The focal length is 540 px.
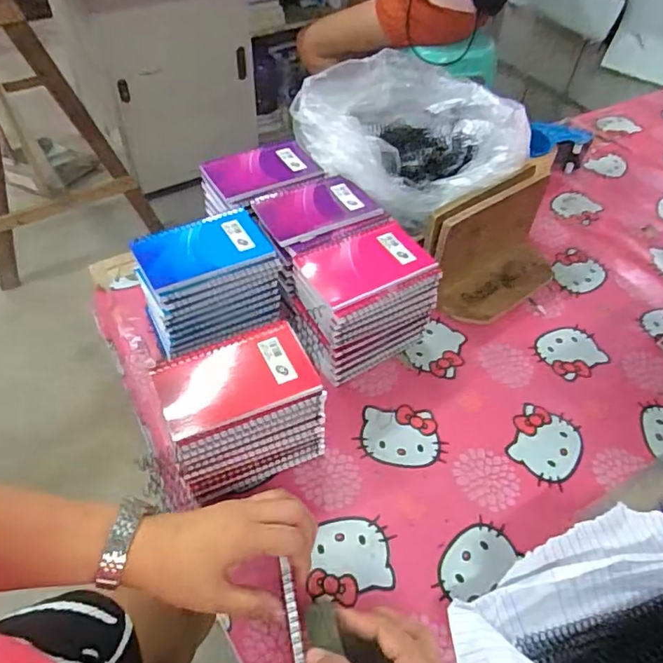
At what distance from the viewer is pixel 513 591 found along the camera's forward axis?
0.436 meters

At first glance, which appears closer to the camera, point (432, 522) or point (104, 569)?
point (104, 569)

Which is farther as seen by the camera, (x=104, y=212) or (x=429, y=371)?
(x=104, y=212)

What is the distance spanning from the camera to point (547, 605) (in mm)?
449

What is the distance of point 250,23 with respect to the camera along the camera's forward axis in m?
1.746

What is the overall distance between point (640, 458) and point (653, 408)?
70 mm

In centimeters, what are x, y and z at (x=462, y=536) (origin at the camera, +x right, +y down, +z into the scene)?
(12.2, 19.0, 50.2)

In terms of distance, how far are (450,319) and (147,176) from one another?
5.602ft

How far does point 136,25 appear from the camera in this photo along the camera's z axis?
1.567m

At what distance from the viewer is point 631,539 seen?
43.7 centimetres

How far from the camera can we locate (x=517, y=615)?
43.8 cm

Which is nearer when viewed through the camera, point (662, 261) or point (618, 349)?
point (618, 349)

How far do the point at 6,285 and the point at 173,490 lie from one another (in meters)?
1.458

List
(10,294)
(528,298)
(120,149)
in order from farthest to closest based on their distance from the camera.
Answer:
(120,149) > (10,294) > (528,298)

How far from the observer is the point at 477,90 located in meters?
0.726

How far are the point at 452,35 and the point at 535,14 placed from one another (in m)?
0.515

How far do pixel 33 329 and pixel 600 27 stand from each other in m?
1.896

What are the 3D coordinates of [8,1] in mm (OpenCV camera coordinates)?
(-678, -692, 1166)

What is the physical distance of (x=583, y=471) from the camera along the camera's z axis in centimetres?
54.9

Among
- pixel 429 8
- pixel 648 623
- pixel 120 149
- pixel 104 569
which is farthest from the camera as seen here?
pixel 120 149

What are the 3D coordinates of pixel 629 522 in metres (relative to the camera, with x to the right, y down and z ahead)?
(0.245, 0.157, 0.440)

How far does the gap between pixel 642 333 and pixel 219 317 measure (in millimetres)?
517

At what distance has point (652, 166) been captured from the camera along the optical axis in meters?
0.925
